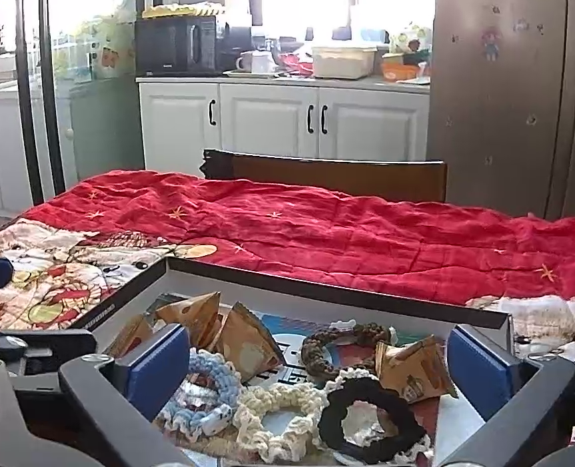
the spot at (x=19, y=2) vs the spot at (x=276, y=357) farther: the spot at (x=19, y=2)
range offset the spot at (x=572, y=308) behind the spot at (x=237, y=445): 0.12 m
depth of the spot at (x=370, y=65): 1.96 m
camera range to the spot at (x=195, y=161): 2.22 m
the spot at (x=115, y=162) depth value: 2.33 m
